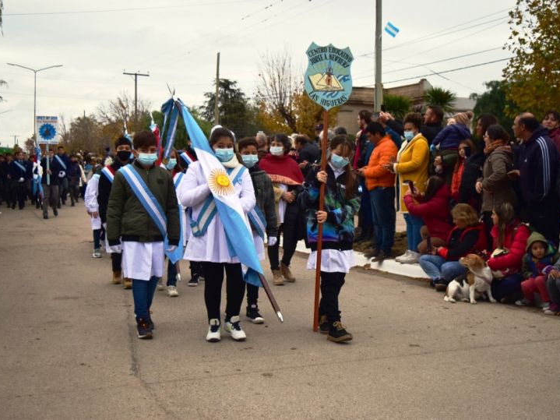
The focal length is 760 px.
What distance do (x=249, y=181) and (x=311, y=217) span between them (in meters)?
0.70

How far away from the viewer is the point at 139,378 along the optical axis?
5828 millimetres

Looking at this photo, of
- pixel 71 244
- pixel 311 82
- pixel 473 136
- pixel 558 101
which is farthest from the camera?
pixel 473 136

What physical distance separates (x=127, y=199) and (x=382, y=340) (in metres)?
2.77

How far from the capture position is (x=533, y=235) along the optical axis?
857cm

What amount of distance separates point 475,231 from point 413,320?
2.09 metres

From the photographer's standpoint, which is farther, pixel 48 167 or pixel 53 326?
pixel 48 167

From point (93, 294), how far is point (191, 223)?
3120 mm

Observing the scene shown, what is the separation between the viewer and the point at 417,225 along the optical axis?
10.9m

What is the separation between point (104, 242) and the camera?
43.8 feet

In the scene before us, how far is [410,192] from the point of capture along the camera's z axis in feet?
35.5

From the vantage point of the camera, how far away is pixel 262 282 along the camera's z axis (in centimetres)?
726

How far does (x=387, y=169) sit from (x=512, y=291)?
10.5 ft

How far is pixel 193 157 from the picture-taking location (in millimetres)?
10068

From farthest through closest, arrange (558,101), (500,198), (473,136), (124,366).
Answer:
(473,136)
(558,101)
(500,198)
(124,366)

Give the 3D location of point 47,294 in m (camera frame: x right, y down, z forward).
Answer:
(-2.96, 1.07, 9.71)

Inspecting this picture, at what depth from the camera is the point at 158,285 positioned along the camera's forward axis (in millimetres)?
10229

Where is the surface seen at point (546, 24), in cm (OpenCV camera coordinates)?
(746, -519, 2115)

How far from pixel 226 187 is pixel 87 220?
53.3ft

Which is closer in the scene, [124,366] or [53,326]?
[124,366]

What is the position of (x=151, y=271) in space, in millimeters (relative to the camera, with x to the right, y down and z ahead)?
(-1230, 589, 7268)

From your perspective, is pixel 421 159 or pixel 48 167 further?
pixel 48 167

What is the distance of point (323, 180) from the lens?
711 cm
